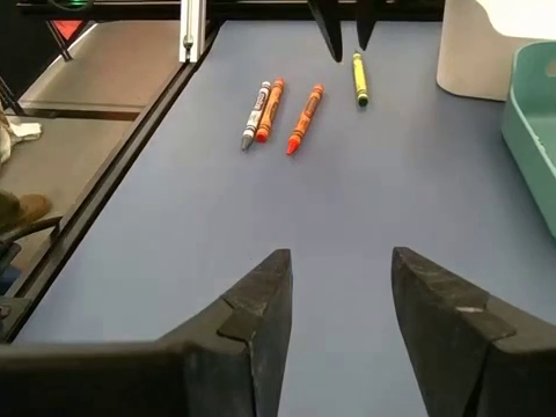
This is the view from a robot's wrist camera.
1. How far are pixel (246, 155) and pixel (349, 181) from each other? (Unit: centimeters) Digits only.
8.2
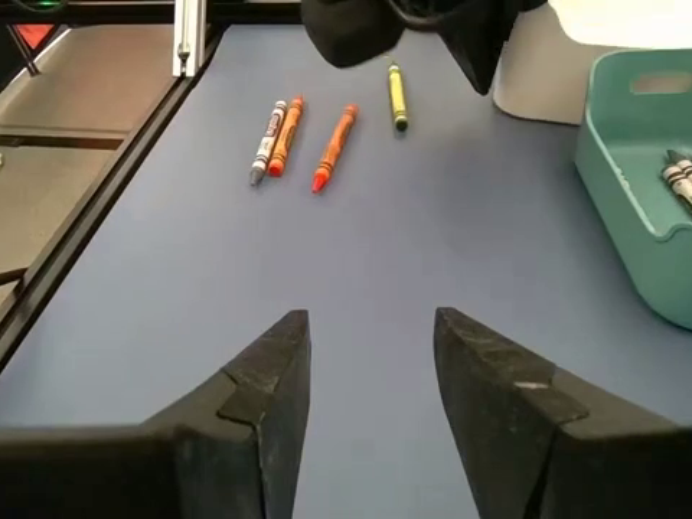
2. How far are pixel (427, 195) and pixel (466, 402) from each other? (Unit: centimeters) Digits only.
20.2
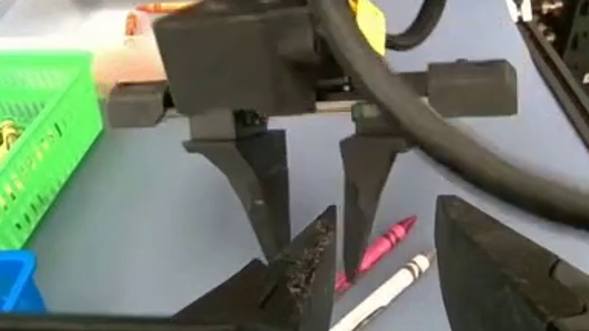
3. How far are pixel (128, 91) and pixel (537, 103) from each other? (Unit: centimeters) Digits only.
25.7
